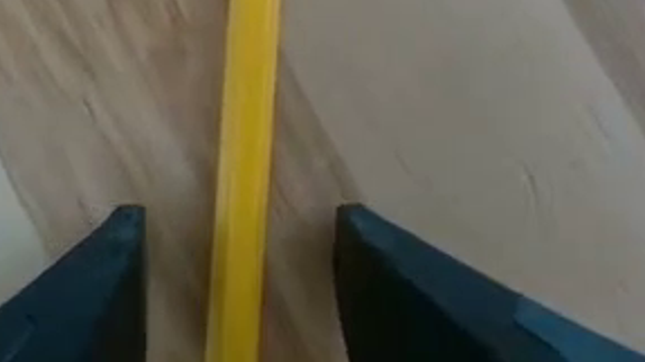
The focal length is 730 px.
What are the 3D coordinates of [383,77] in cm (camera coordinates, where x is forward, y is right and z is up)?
(11.9, 0.9, 1.7)

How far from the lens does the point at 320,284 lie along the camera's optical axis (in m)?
0.117

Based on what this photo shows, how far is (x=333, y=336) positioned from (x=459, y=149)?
35 mm

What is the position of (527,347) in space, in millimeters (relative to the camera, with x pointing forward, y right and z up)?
(71, 17, -14)

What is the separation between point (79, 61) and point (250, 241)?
3.9 centimetres

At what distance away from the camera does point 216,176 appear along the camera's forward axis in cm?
11.4

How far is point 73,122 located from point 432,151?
57 millimetres

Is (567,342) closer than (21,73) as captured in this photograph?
Yes

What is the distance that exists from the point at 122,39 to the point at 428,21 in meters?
0.049

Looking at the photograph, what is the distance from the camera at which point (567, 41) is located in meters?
0.125

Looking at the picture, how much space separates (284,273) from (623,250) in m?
0.053

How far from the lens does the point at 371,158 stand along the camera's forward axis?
0.119m

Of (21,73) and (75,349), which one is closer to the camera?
(75,349)

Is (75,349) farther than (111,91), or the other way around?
(111,91)

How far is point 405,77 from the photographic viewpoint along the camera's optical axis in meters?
0.120

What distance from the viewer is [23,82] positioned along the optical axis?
10.9 centimetres

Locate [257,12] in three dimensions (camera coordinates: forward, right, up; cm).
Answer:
(11.0, -1.0, 2.6)

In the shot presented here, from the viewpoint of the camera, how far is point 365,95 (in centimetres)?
11.9

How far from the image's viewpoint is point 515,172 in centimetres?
12.3

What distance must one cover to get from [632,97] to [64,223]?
9.3 cm

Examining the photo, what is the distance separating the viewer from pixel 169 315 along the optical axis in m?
0.113
